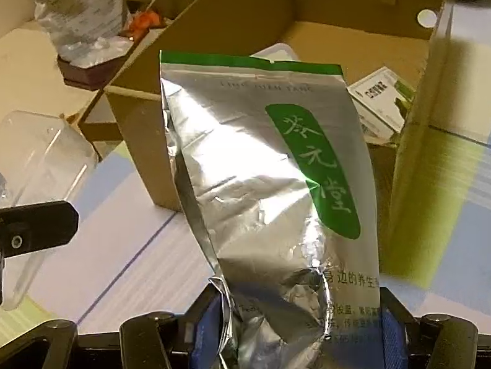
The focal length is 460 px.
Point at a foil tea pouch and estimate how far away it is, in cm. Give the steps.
Position in the image: (265, 141)
Opposite edges: (202, 246), (376, 232)
Size in pixels = sqrt((376 - 202)^2 + (246 - 232)^2) = 175 px
Real size: about 4.9 cm
Depth = focal length * real size / size in pixels = 460 * 4.9 / 175 = 12.9 cm
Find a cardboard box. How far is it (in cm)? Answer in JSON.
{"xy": [345, 0], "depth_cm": 54.0}
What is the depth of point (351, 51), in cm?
53.5
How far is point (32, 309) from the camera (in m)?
0.34
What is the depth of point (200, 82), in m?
0.14
